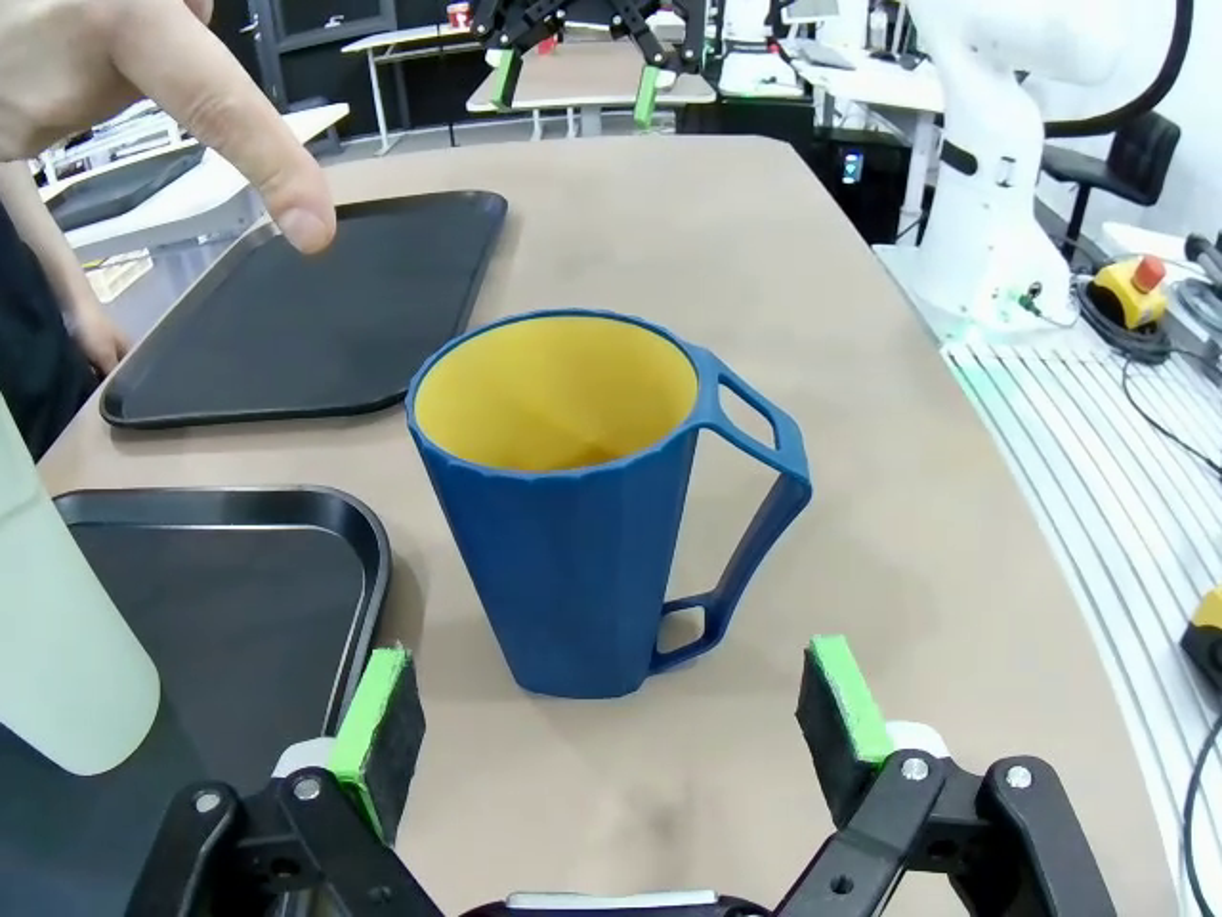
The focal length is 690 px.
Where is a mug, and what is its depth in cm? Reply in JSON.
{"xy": [575, 518], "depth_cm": 16.1}
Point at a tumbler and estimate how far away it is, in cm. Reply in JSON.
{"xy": [58, 652], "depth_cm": 17.3}
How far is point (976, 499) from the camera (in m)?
0.302
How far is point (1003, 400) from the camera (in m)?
0.598
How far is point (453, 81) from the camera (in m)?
3.874
